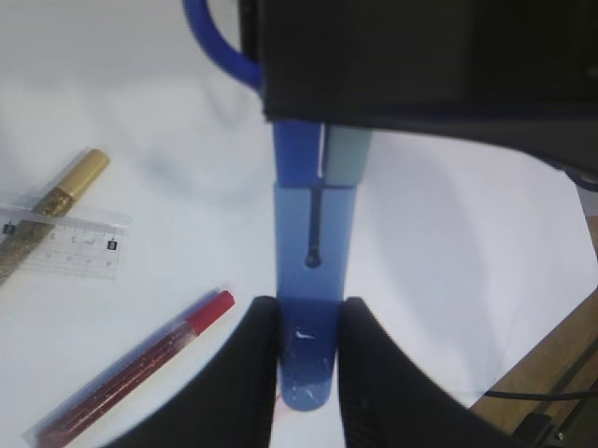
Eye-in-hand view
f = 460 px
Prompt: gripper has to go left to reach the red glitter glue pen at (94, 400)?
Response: Yes

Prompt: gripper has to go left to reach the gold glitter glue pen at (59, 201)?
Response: Yes

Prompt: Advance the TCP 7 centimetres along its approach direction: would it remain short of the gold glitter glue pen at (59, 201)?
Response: Yes

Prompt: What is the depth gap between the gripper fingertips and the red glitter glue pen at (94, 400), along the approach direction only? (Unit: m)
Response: The red glitter glue pen at (94, 400) is 0.094 metres ahead.

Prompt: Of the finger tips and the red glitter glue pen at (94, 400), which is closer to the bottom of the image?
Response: The red glitter glue pen at (94, 400) is closer to the bottom edge than the finger tips.

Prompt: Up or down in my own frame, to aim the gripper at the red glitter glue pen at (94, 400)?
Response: In the gripper frame, pointing straight at the red glitter glue pen at (94, 400) requires the gripper to move down.

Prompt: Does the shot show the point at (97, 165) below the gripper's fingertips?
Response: No.

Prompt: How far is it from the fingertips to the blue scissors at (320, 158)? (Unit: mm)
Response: Looks like 53 millimetres.

